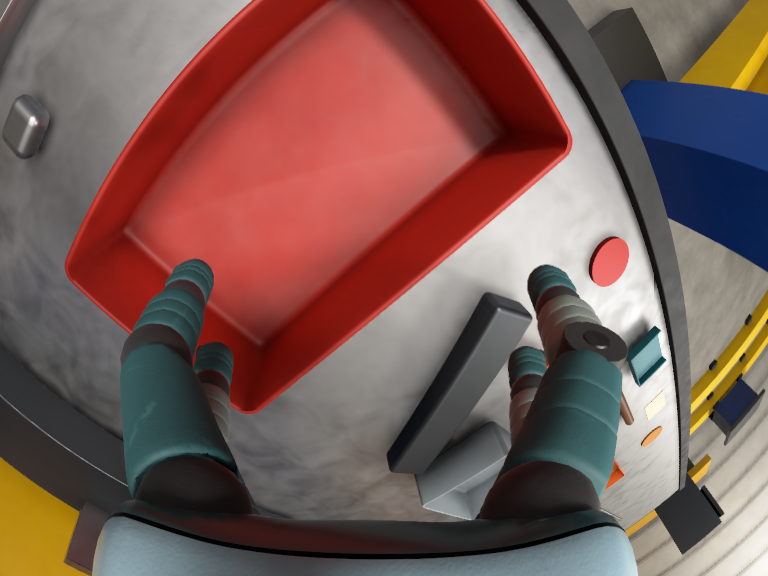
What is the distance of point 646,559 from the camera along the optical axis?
279.3 centimetres

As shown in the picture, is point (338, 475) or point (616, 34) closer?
point (338, 475)

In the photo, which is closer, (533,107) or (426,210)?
(533,107)

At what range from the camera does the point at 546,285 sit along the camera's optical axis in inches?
4.12

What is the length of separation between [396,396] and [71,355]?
0.396 metres

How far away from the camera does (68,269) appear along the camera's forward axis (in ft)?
0.525

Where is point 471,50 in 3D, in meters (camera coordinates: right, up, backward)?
(0.058, 0.158, -0.186)

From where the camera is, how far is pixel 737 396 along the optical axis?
2.474m

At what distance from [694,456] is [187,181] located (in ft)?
20.686

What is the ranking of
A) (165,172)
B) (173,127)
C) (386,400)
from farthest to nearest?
(386,400), (165,172), (173,127)

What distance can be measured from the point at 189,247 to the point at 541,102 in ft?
0.918

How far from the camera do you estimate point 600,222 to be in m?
0.310

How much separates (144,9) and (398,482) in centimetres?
63.4

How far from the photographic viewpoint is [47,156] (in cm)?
18.9

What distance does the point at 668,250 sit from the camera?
327mm

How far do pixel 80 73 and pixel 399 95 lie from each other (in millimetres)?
275

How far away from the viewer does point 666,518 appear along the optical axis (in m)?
1.925

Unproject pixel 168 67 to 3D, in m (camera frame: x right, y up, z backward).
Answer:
(-0.164, 0.168, -0.188)

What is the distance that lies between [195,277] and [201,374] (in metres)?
0.036

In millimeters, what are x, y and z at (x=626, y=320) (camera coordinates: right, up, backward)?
(331, -44, -388)

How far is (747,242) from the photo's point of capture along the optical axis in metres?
0.577

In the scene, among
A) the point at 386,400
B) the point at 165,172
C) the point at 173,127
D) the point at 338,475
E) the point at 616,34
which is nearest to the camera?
the point at 173,127
